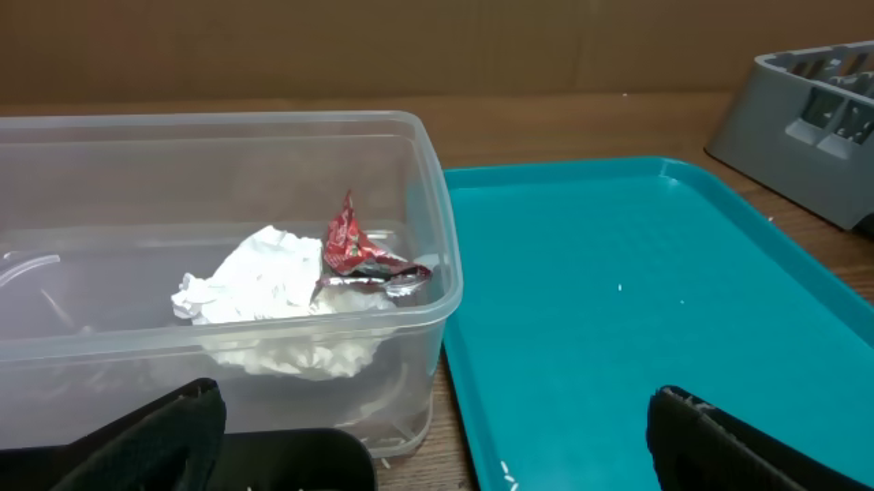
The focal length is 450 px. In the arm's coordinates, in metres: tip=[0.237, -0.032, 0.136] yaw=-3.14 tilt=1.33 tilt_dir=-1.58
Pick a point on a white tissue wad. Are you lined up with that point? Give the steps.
White tissue wad: at (260, 285)
Where the gripper would land, going straight down: below the picture
Gap right in the picture: about -0.100 m
Gap up in the picture: about 0.134 m
Picture right, in the arm's axes = (cos(yaw), sin(yaw)) = (cos(-3.14), sin(-3.14)) = (-1.000, -0.002)
Picture up, in the arm's axes = (-sin(yaw), cos(yaw)) = (0.002, -1.000)
Move = gap right * picture right + gap up * picture up = -0.100 * (-1.000, -0.002) + 0.134 * (0.002, -1.000) = (0.100, -0.134) m
New position = tip + move = (0.237, -0.032) + (0.100, -0.134) = (0.337, -0.166) m
Distance to move = sqrt(0.100^2 + (-0.134)^2) = 0.167 m
Lined up (within 0.02 m)? 0.167 >= 0.02, so no
